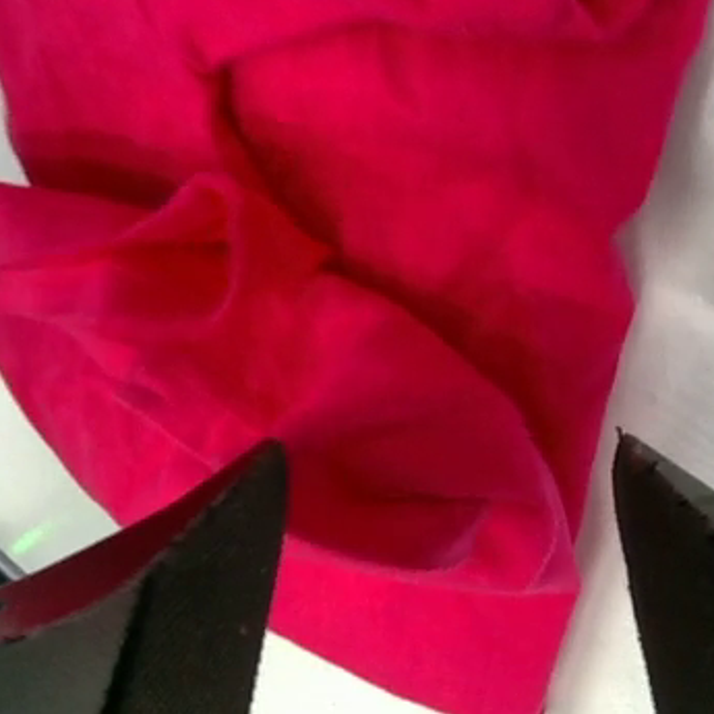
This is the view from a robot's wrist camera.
[INFO] the red cloth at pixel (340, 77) forward offset from the fingertips along the tool axis: 7.0 cm.
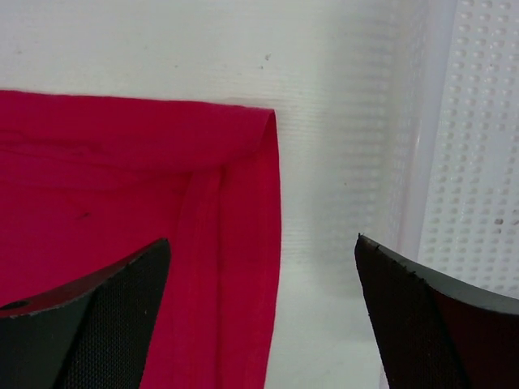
[INFO] the red fabric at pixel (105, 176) forward offset from the fingertips along the tool axis: 9.3 cm.
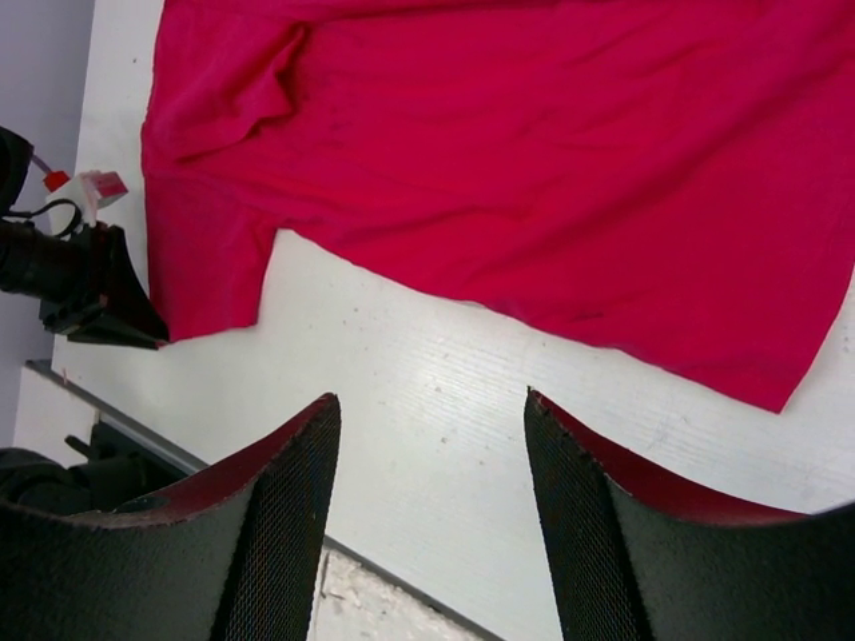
[INFO] the red cloth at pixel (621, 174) forward offset from the fingertips along the tool axis: 17.9 cm.
